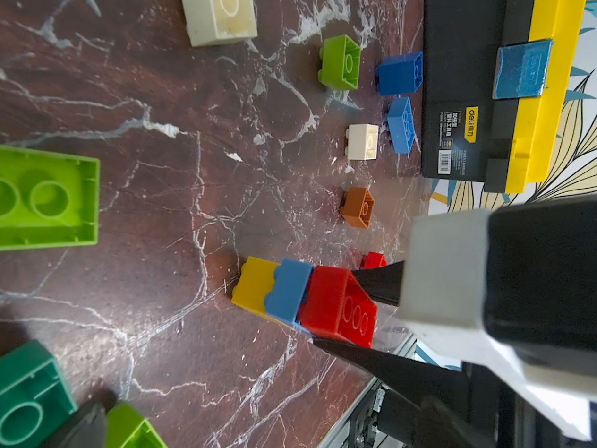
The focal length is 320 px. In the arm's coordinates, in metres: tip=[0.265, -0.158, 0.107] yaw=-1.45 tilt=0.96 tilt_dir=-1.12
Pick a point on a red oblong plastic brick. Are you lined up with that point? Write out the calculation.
Red oblong plastic brick: at (338, 312)
Spot straight below the gripper: (103, 322)
Gap right in the picture ≈ 0.074 m
Gap up in the picture ≈ 0.000 m
Picture right, in the arm's axes = (cos(yaw), sin(yaw)) = (cos(-1.45), sin(-1.45)) = (0.121, -0.993)
Picture up, in the arm's axes = (-sin(yaw), cos(yaw)) = (0.993, 0.121)
Move = gap right * picture right + gap up * picture up = 0.074 * (0.121, -0.993) + 0.000 * (0.993, 0.121) = (0.009, -0.073) m
New position = tip + move = (0.265, -0.158) + (0.009, -0.073) = (0.274, -0.231) m
Length of the move = sqrt(0.009^2 + (-0.073)^2) = 0.074 m
Lined up (within 0.02 m)? 0.074 >= 0.02, so no
